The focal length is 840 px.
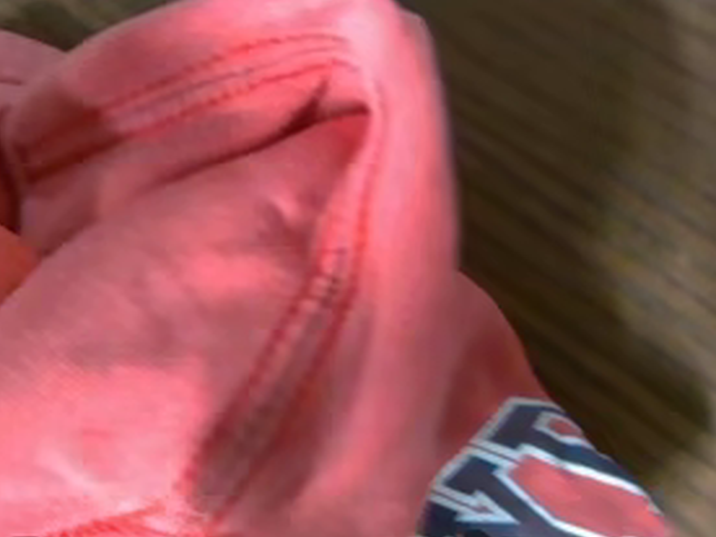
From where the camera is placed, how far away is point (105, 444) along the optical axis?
0.358 ft

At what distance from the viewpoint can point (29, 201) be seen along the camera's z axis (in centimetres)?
14.3

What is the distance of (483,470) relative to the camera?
0.151 m

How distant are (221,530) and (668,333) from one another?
12.2 cm

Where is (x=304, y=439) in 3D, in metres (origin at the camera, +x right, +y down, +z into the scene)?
(-0.008, 0.023, 0.115)

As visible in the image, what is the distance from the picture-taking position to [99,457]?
109 mm

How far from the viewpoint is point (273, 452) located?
0.371ft

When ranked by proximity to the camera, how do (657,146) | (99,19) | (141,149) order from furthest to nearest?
1. (99,19)
2. (657,146)
3. (141,149)

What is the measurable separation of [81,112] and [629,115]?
4.74 inches

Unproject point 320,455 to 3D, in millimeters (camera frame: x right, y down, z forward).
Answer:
(-5, 26, 115)

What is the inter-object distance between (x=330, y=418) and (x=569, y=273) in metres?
0.098

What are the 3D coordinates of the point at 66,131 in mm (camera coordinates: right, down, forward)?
(-51, -24, 142)

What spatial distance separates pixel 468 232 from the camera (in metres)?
0.202

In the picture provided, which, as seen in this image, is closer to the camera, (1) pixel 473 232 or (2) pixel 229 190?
(2) pixel 229 190

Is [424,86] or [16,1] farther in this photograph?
[16,1]

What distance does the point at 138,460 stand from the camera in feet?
0.357

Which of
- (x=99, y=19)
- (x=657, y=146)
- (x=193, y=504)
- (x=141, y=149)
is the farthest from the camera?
(x=99, y=19)

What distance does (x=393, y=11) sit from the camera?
12.7cm

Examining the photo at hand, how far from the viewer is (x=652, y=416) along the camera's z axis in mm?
195

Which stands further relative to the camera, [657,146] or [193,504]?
[657,146]

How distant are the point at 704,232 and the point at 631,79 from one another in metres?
0.037

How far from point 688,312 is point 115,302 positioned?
0.131 meters
